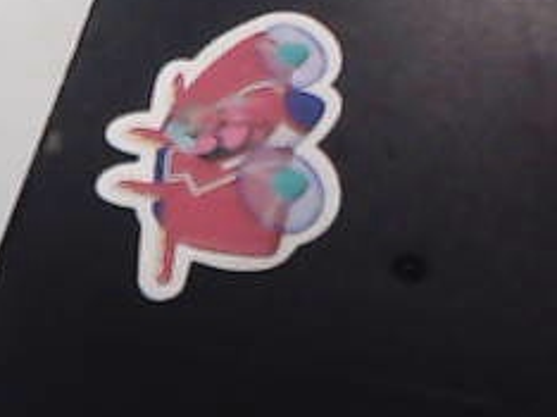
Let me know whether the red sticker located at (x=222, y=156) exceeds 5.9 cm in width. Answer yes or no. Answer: No
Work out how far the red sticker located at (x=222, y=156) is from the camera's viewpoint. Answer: The red sticker located at (x=222, y=156) sits about 0.152 m away.
